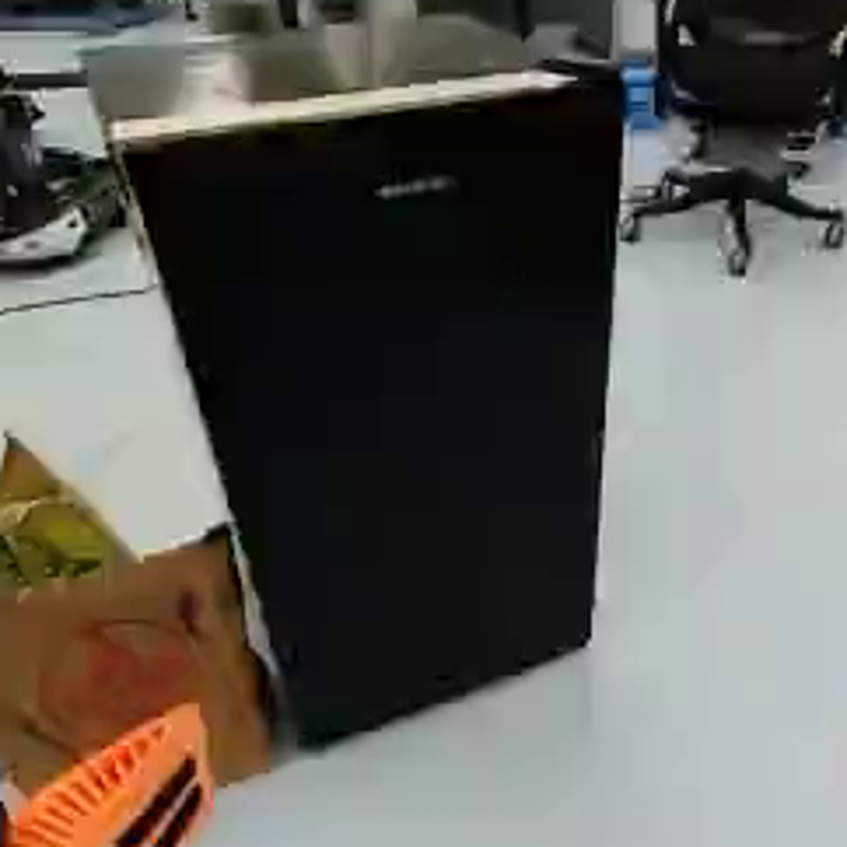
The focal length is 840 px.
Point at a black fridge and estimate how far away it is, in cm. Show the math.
Location: (390, 421)
Endpoints: (197, 401), (611, 270)
Size in the image = sqrt((611 - 197)^2 + (401 - 270)^2) = 434 px
Real size: about 43.8 cm
Depth = focal length * real size / size in the image = 840 * 43.8 / 434 = 84.8 cm
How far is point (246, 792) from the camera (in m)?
1.096
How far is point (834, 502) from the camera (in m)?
1.546
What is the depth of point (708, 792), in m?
1.089
